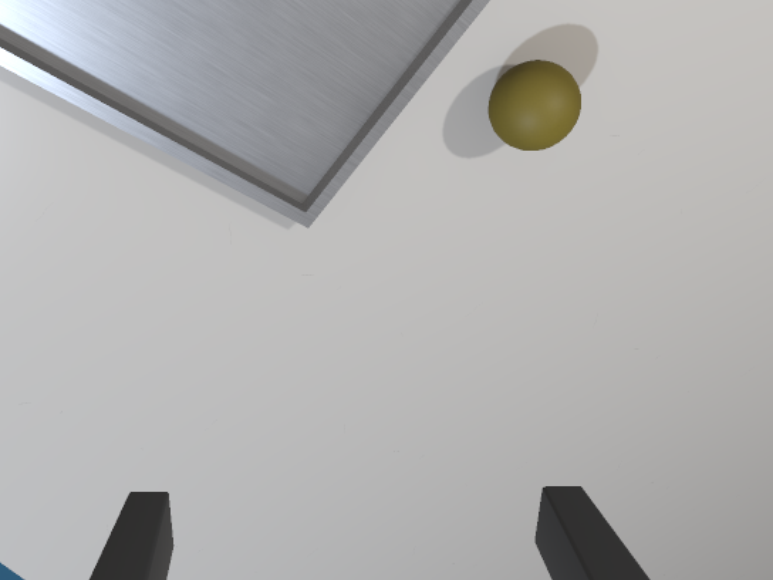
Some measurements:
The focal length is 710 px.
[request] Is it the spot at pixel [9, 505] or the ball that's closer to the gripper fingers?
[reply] The ball
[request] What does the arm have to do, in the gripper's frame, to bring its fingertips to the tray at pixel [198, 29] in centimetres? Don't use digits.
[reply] Left: five centimetres; up: seven centimetres; forward: twenty-one centimetres
